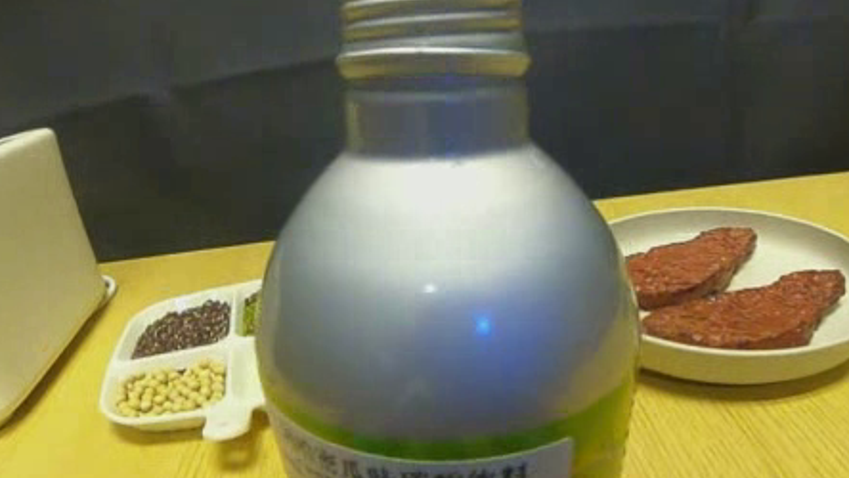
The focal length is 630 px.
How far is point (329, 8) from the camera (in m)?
0.550
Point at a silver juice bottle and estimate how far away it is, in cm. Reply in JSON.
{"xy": [450, 318], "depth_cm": 7.7}
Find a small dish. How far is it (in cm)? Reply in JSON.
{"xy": [798, 247], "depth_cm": 37.9}
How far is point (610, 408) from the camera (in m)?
0.089
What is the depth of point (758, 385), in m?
0.274
